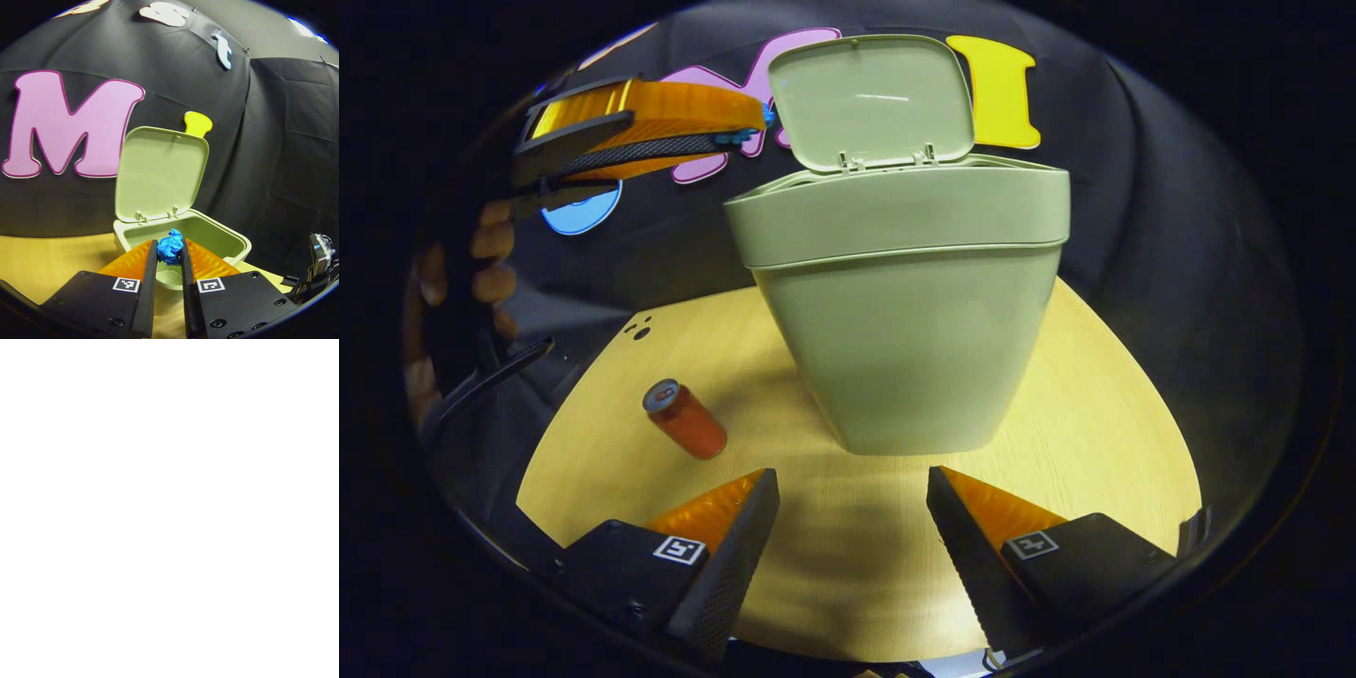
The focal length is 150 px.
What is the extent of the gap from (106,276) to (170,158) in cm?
22.8

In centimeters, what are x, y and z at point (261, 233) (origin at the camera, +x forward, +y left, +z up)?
(59.6, -47.0, -36.0)

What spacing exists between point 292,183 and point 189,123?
22.44 inches

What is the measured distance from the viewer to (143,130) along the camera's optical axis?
218 millimetres

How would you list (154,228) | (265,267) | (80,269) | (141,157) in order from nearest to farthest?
(141,157), (154,228), (80,269), (265,267)

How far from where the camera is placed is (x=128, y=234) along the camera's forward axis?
0.240m

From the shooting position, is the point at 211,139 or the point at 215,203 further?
the point at 215,203

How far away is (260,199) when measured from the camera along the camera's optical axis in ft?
1.946

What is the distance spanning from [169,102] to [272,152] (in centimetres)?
49.1

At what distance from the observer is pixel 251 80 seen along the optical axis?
55.4 cm

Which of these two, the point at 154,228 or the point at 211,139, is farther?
the point at 211,139

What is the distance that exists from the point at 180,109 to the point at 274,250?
0.884 metres

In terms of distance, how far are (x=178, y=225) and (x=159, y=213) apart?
6.4 cm

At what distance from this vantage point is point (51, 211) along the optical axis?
0.340 meters

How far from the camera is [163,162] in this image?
25.9 centimetres

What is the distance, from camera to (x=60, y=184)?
0.334m

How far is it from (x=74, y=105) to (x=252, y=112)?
2.367ft

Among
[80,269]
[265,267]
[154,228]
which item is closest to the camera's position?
[154,228]

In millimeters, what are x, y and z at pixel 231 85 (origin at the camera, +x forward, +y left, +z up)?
(538, -280, 428)

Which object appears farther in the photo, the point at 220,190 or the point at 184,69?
the point at 220,190

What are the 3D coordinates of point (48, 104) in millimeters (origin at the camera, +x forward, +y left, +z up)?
(242, 290, 183)

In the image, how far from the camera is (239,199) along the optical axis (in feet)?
2.244

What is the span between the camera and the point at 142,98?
15.08 inches
